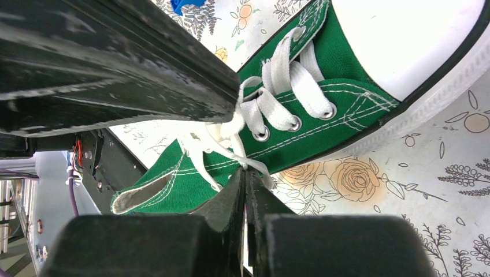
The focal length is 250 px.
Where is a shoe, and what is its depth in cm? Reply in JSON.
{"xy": [368, 63], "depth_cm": 10.8}
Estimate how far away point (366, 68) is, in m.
0.108
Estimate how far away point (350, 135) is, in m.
0.124
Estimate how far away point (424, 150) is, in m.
0.132
